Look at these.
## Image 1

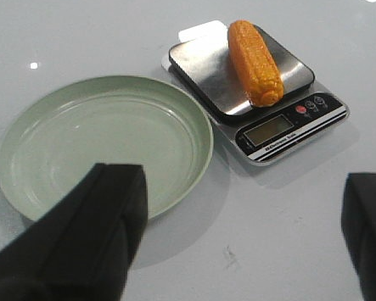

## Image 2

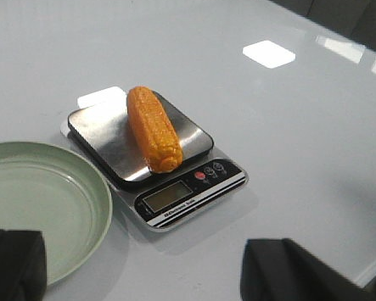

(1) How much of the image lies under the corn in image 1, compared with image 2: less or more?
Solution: more
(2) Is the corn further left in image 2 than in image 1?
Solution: yes
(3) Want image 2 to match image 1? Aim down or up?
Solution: down
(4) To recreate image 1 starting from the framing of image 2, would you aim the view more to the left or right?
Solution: left
